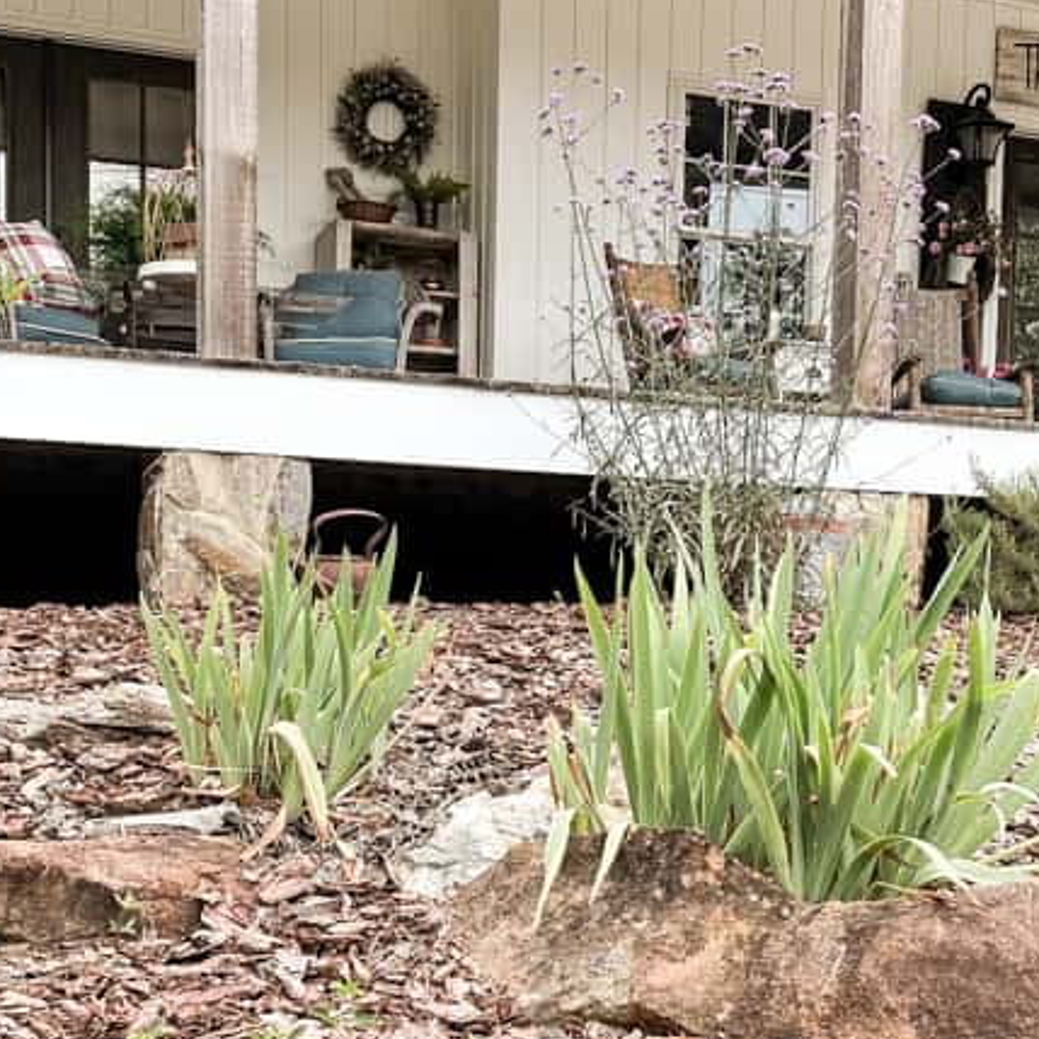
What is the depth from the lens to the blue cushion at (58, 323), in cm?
682.4
